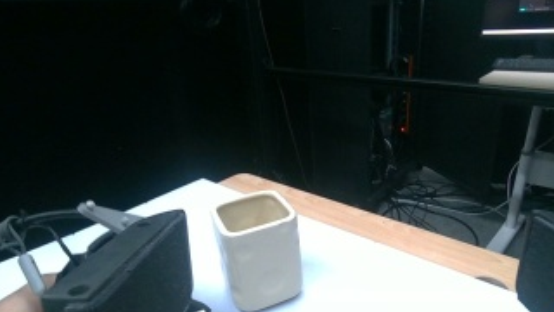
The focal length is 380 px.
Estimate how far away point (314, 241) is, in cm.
54.7
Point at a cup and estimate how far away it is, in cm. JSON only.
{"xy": [257, 229], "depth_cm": 37.1}
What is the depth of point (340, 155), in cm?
176.3
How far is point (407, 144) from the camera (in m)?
2.31
